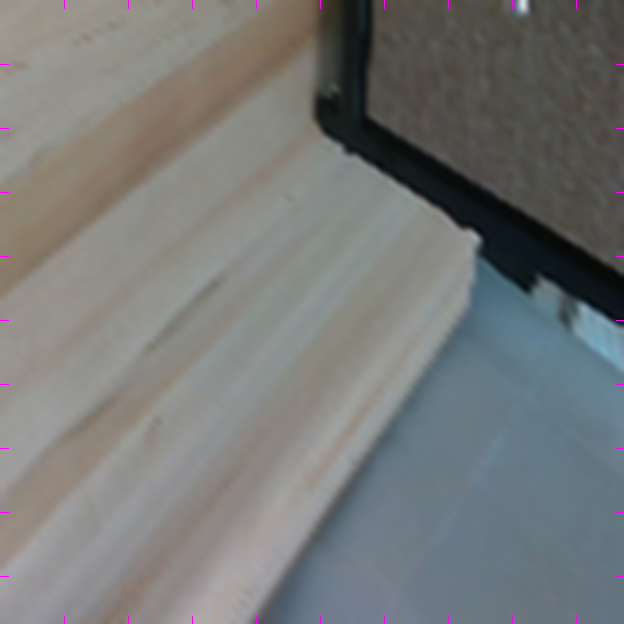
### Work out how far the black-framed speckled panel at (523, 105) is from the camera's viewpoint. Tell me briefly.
In camera coordinates, the black-framed speckled panel at (523, 105) has a depth of 0.352 m.

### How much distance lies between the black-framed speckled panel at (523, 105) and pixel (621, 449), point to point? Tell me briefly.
The distance of the black-framed speckled panel at (523, 105) from pixel (621, 449) is about 0.491 m.

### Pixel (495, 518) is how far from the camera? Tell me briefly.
Measured from the camera, pixel (495, 518) is 0.698 m away.

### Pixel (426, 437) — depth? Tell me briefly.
Measured from the camera, pixel (426, 437) is 0.748 m away.

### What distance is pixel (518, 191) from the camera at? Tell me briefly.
The depth of pixel (518, 191) is 0.371 m.

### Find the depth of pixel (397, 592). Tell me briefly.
Pixel (397, 592) is at a depth of 0.649 m.

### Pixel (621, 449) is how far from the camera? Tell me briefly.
Pixel (621, 449) appears at a camera distance of 0.751 m.

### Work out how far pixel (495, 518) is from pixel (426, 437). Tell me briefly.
Going straight from pixel (495, 518) to pixel (426, 437) covers 0.092 m.

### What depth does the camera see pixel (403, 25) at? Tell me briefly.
Pixel (403, 25) has a depth from the camera of 0.380 m.

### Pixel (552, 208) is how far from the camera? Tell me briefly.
The distance between the lens and pixel (552, 208) is 0.362 m.

